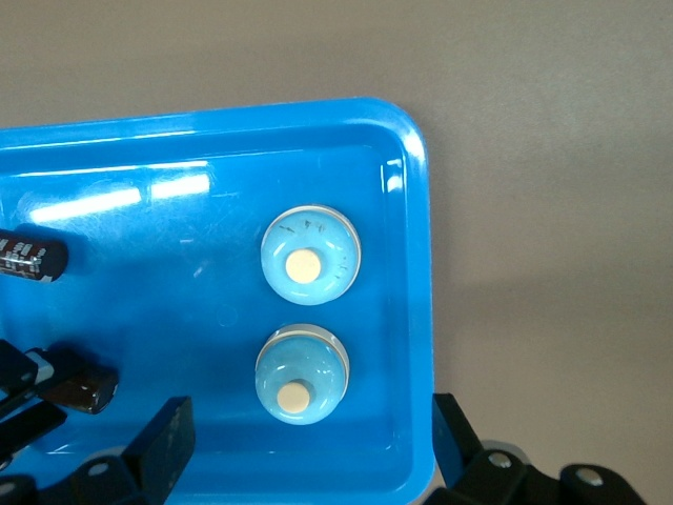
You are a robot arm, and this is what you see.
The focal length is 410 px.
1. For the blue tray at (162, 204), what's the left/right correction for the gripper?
107 millimetres to the left
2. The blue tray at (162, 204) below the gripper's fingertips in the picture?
no
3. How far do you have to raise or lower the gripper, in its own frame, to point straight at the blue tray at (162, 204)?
80 millimetres up
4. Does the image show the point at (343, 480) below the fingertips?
yes
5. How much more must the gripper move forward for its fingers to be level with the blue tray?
approximately 120 millimetres
